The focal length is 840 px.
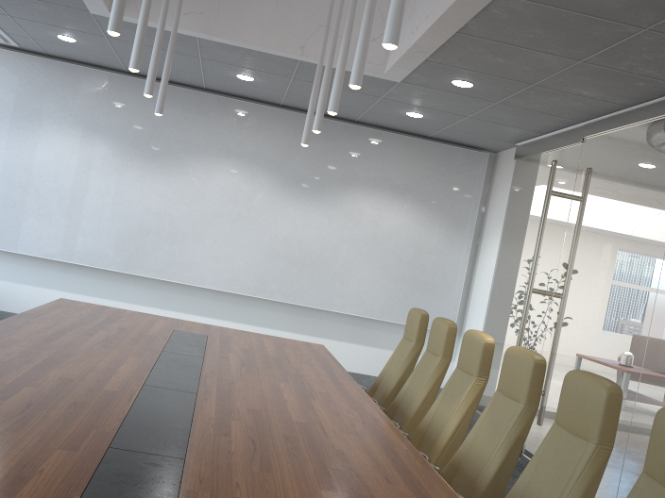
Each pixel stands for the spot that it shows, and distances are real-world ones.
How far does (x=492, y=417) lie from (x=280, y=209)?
22.6ft

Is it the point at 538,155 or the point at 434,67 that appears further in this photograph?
the point at 538,155

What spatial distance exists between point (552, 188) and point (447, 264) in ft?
9.15

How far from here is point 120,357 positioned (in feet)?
15.4

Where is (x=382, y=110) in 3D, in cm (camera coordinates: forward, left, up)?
(1000, -59, 165)

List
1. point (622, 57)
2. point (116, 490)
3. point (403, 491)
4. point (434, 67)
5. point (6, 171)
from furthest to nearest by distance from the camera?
point (6, 171) → point (434, 67) → point (622, 57) → point (403, 491) → point (116, 490)

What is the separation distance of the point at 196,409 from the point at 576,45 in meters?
3.96

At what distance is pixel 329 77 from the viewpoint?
664 cm

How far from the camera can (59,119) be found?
10559mm

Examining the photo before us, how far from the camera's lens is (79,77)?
10583 millimetres

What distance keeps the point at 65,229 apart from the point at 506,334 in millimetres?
5594

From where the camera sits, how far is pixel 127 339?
216 inches

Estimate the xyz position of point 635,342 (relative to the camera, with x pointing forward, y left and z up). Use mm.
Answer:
(6681, -2420, -752)

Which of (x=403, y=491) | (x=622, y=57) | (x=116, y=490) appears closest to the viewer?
(x=116, y=490)

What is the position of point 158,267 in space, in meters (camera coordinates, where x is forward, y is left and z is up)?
(10.74, 2.23, -0.24)

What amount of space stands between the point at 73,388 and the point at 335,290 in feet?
24.4

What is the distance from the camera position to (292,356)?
6.25 meters

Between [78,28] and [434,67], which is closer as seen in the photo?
[434,67]

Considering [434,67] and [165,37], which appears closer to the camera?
[434,67]

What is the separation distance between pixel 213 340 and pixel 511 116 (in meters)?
4.35

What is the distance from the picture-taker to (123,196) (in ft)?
35.0

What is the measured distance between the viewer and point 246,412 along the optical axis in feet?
12.7

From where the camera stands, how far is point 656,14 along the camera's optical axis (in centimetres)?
511
